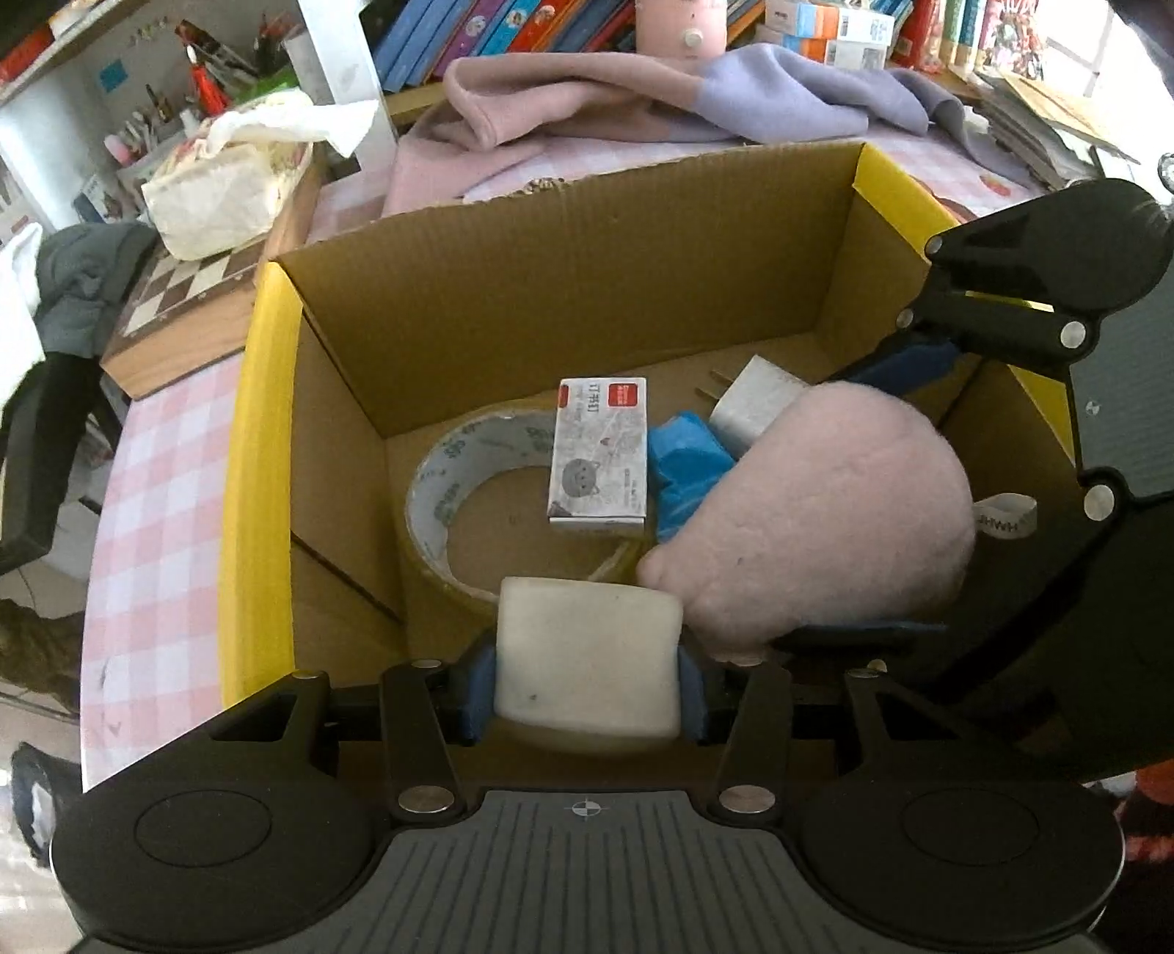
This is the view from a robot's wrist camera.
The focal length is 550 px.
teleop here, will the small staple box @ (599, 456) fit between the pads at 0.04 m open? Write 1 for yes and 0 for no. 1
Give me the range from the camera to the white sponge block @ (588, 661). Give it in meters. 0.128 m
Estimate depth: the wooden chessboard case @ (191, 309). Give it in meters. 0.261 m
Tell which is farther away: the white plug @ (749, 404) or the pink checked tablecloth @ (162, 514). The pink checked tablecloth
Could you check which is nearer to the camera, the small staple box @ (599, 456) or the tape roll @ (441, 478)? The small staple box
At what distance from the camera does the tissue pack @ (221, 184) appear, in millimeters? 235 mm
